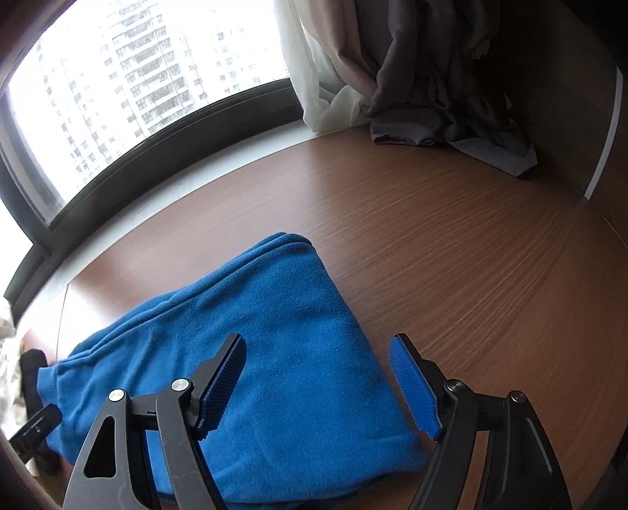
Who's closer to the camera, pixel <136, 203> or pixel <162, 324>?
Pixel <162, 324> is nearer.

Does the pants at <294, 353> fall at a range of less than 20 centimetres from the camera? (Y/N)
Y.

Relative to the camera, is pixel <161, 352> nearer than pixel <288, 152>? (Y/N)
Y.

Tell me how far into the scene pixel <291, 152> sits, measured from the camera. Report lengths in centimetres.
Somewhere near 34.8 centimetres.

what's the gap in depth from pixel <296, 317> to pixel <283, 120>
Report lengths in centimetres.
28.8 centimetres, approximately.

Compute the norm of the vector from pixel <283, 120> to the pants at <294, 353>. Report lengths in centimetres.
Close to 46.4 centimetres.

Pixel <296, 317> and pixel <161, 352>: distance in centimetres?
It's about 10.0 centimetres.

